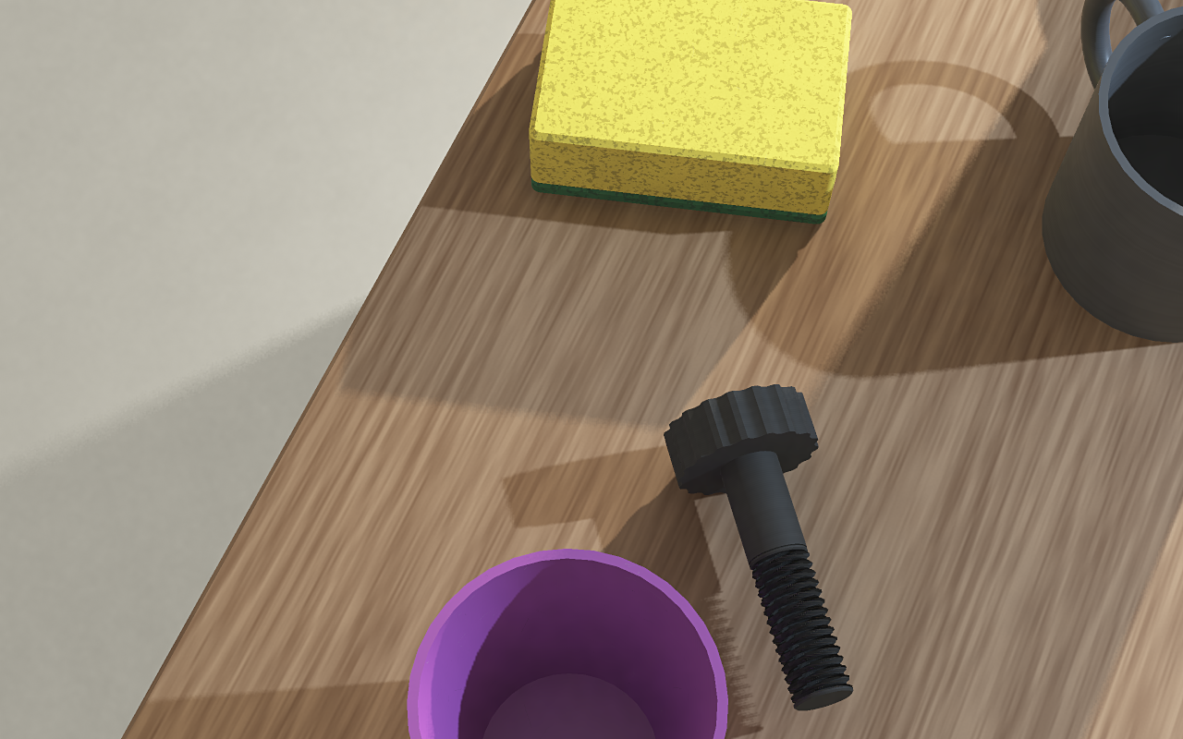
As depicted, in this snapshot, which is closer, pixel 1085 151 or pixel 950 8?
pixel 1085 151

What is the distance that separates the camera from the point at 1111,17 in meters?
0.725

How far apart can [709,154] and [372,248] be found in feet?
3.396

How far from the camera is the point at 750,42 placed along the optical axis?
673 millimetres

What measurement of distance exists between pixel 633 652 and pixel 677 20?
0.748 feet

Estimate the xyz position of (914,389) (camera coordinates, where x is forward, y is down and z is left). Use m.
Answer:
(0.662, 0.007, -0.112)

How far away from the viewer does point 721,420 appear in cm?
60.8

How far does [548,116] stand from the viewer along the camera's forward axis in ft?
2.165

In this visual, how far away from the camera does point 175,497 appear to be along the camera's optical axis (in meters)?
1.570

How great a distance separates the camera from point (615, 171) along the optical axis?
2.202ft

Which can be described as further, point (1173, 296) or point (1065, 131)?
point (1065, 131)

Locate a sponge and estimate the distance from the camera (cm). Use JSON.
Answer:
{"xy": [693, 104], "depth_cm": 66.2}

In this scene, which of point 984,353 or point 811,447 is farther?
point 984,353

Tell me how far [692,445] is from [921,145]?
0.166 metres

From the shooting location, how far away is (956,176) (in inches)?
27.42

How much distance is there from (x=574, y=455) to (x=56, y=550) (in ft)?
3.288

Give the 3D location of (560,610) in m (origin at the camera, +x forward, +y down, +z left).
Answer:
(0.579, 0.073, 0.009)

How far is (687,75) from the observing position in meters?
0.667
